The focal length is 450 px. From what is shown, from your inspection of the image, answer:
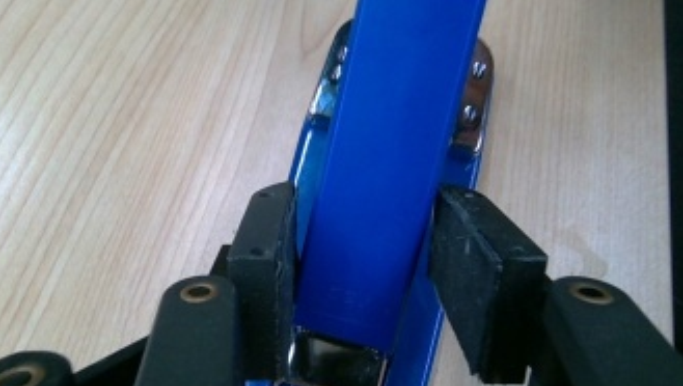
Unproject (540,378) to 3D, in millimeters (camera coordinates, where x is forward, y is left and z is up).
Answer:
(71, -31, -29)

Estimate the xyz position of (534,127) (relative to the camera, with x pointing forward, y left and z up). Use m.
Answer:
(0.158, -0.066, 0.022)

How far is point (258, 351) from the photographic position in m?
0.074

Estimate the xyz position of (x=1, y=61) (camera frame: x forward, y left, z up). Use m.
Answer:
(0.170, 0.132, 0.051)

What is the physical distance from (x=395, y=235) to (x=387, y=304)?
1.3 cm

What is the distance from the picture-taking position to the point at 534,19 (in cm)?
17.9

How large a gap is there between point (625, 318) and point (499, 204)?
0.276 ft

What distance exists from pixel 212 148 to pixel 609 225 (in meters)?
0.130

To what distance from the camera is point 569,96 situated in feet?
0.537

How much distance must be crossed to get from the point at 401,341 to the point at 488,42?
0.386ft

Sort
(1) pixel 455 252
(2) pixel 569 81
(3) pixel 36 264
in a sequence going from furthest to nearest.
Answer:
(2) pixel 569 81, (3) pixel 36 264, (1) pixel 455 252

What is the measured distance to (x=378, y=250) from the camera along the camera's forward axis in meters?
0.087

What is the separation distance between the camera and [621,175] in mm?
150

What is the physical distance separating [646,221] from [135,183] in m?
0.164

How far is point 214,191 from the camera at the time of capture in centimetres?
14.7

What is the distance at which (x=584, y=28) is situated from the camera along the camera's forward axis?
0.177 meters

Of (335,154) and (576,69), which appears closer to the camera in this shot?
(335,154)

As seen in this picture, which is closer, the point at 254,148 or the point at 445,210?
the point at 445,210

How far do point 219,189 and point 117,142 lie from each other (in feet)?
0.139

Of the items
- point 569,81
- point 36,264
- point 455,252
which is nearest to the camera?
point 455,252

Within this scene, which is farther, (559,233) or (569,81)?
(569,81)

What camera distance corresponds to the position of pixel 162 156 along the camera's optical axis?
15.2cm

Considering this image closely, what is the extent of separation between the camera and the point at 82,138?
155 mm
